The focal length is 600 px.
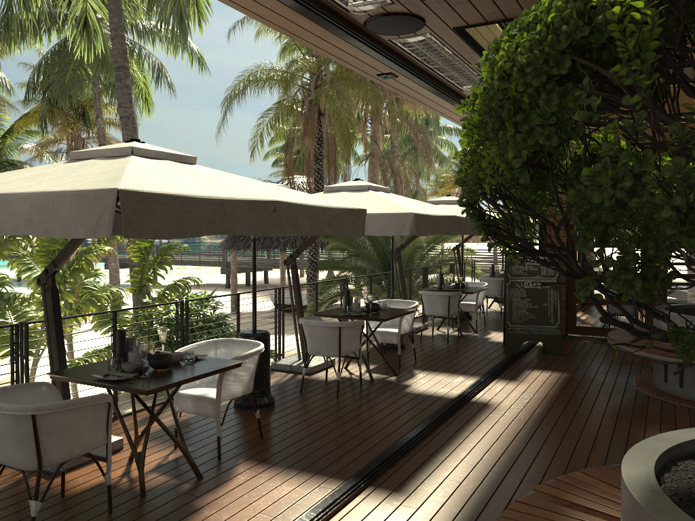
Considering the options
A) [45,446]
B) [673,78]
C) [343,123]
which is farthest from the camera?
[343,123]

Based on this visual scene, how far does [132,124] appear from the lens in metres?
13.2

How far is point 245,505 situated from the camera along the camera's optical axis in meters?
3.71

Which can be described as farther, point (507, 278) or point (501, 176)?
point (507, 278)

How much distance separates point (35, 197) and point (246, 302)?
3020 centimetres

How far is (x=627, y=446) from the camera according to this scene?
15.6 ft

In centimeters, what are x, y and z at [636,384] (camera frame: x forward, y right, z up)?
(661, 318, -149)

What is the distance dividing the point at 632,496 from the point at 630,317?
1.97ft

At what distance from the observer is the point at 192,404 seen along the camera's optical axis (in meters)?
4.58

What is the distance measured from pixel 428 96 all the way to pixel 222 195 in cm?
311

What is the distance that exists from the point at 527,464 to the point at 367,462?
3.81ft

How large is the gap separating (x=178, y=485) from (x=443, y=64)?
3596mm

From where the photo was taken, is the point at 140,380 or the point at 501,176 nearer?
the point at 501,176

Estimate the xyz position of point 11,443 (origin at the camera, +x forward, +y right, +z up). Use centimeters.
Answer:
(322, -180, -104)

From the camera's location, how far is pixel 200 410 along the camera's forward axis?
4.54 meters

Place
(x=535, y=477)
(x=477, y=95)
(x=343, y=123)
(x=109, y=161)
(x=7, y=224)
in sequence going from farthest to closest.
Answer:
(x=343, y=123) > (x=535, y=477) > (x=109, y=161) > (x=7, y=224) > (x=477, y=95)

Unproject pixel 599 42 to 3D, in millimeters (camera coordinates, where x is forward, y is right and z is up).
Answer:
(1238, 519, 425)

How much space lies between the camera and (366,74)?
490 cm

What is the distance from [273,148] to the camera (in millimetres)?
60465

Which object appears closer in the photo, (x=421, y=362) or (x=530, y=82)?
(x=530, y=82)

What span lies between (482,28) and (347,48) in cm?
98

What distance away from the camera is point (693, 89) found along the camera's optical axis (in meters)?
1.42

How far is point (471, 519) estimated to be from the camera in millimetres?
3540
